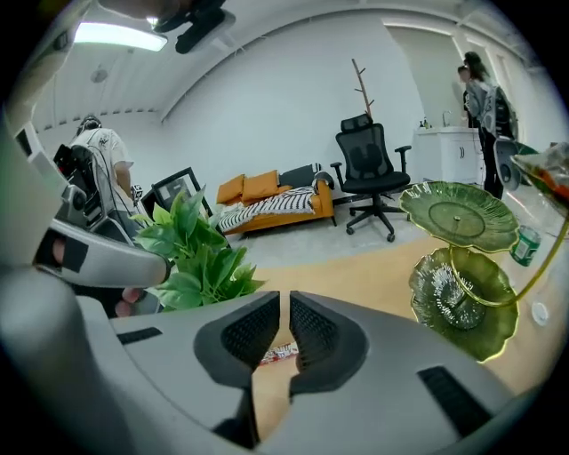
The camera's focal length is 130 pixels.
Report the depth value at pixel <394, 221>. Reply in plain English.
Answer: Along the camera's viewing axis, pixel <394, 221> is 106.7 cm out.
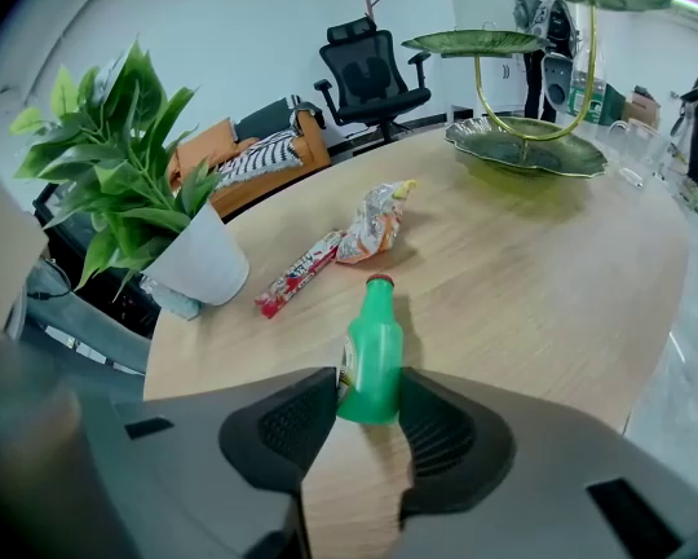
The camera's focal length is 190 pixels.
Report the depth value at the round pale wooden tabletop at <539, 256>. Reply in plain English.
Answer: Along the camera's viewing axis, the round pale wooden tabletop at <539, 256> is 12.7 cm out.
